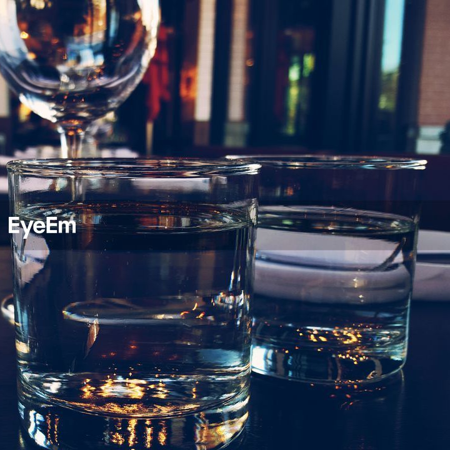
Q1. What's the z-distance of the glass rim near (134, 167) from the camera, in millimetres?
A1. Around 249 mm.

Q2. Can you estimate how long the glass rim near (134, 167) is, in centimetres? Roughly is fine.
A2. around 8 cm

